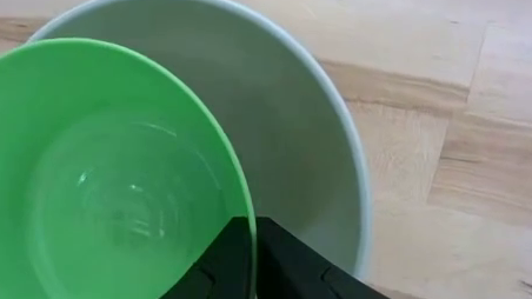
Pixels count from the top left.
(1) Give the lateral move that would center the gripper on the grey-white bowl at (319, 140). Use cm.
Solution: Right 3.7 cm.
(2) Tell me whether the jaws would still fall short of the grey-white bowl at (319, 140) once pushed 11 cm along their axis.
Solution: Nope.
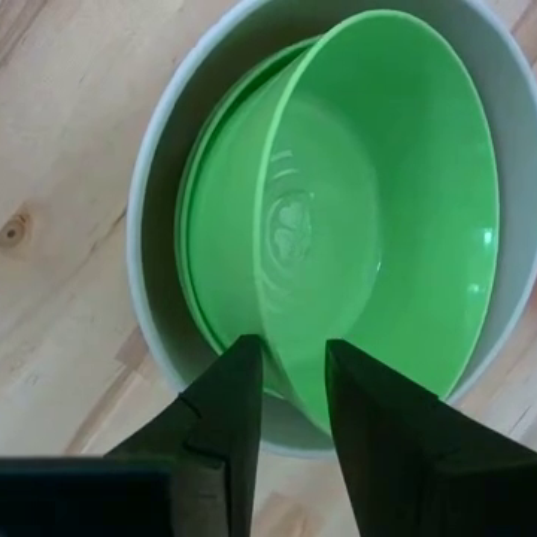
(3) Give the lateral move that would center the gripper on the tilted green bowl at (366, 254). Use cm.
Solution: Right 3.2 cm.
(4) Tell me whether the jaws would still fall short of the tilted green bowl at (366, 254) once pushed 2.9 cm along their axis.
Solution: Yep.
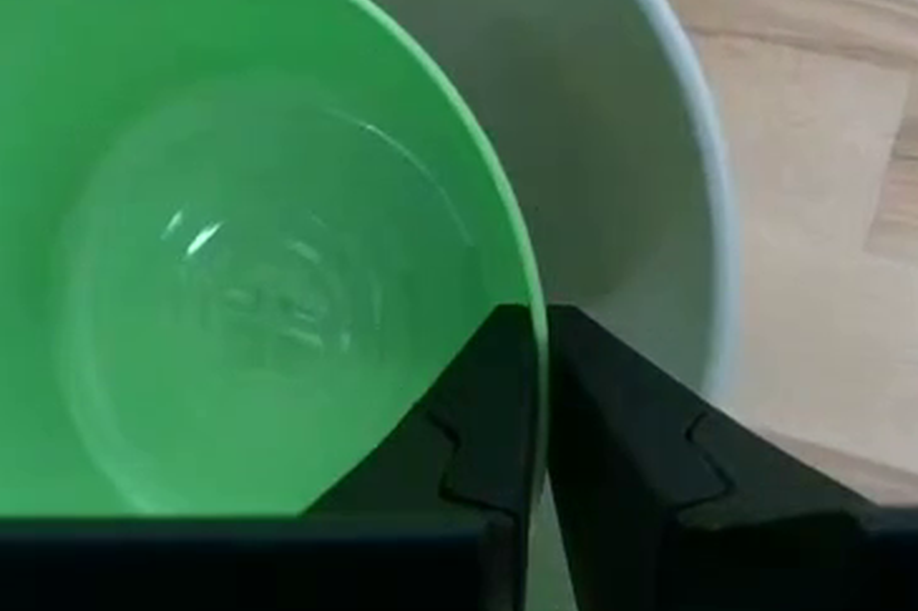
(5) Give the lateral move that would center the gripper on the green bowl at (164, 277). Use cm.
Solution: Left 6.5 cm.
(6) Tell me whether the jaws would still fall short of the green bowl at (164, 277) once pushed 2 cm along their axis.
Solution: Yep.
